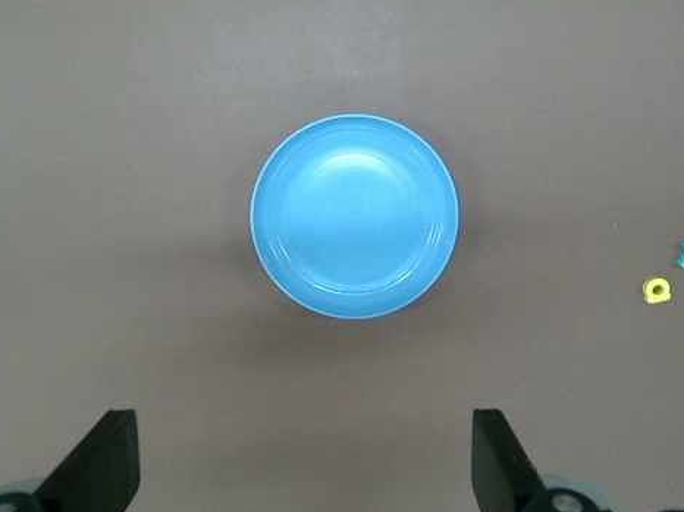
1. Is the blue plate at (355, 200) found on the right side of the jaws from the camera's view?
yes
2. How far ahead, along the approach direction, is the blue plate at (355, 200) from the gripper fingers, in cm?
40.0 centimetres
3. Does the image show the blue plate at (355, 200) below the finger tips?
no
